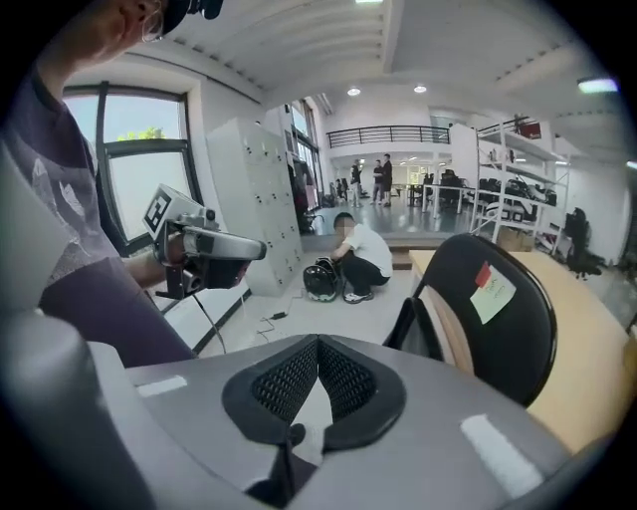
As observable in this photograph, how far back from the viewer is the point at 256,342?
1.166 meters

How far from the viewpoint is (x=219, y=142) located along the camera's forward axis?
1.025 metres

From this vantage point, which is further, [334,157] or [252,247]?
[334,157]

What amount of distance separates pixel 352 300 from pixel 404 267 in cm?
91.5

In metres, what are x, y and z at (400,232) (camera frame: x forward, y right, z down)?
(2.340, 1.395, -0.441)

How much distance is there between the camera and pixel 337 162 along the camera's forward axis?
6.009m

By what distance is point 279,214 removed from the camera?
5.440 ft

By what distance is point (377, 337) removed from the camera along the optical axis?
106.6 centimetres

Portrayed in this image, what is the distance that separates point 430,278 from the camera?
1.363 feet

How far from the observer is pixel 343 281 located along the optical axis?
63.03 inches

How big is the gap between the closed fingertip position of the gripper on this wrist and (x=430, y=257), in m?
0.711

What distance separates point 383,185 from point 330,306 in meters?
5.005

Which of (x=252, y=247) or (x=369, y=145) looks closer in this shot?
(x=252, y=247)

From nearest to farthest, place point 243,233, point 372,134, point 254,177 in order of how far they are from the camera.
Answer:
point 254,177
point 243,233
point 372,134

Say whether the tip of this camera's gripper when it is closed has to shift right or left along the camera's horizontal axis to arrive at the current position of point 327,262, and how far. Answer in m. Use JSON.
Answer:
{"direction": "right", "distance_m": 0.106}

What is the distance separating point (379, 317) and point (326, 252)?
158.6 centimetres

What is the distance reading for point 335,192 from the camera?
6276 millimetres

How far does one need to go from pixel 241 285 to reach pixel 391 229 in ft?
8.613

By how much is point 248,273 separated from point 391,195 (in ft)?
17.964

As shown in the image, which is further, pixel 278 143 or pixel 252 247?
pixel 278 143

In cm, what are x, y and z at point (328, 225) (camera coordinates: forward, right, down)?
(318.1, 23.5, -70.9)

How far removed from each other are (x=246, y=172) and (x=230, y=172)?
18.2 cm

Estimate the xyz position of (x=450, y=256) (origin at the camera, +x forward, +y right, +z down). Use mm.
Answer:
(327, 354, -6)

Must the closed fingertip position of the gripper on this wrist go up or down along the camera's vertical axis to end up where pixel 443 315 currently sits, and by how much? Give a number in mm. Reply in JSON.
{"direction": "down", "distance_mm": 101}

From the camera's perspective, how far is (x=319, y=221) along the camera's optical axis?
348.6 cm

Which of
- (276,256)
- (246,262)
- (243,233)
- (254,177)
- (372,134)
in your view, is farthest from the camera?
(372,134)

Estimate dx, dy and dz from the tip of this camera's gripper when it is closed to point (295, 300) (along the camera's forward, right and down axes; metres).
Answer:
(1.506, -0.245, 0.406)
